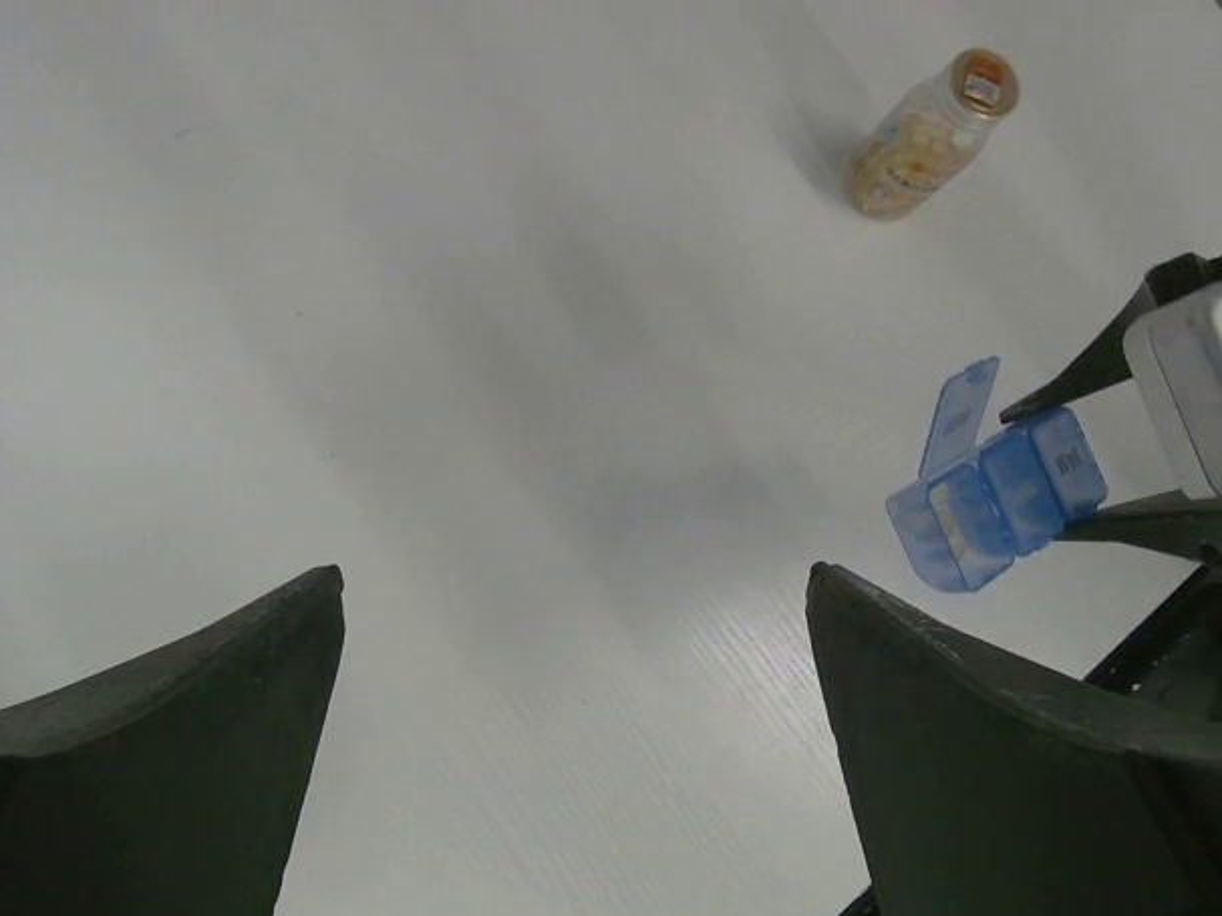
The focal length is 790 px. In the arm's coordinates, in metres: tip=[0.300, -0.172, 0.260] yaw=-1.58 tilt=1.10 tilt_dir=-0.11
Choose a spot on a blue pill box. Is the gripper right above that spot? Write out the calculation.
Blue pill box: pixel (987, 504)
Going straight down, the gripper lands at: (494, 627)
Offset right in the image ~ 0.157 m
Offset up in the image ~ 0.034 m
Image right, in the arm's axes = (cos(yaw), sin(yaw)) = (cos(-1.58), sin(-1.58)) = (-0.009, -1.000)
Image up, in the arm's axes = (-sin(yaw), cos(yaw)) = (1.000, -0.009)
Move = offset right * image right + offset up * image up = 0.157 * (-0.009, -1.000) + 0.034 * (1.000, -0.009) = (0.033, -0.157) m
New position = tip + move = (0.300, -0.172) + (0.033, -0.157) = (0.333, -0.329) m
Distance to move = sqrt(0.033**2 + (-0.157)**2) = 0.160 m
Lined up (within 0.02 m)? 0.160 >= 0.02, so no
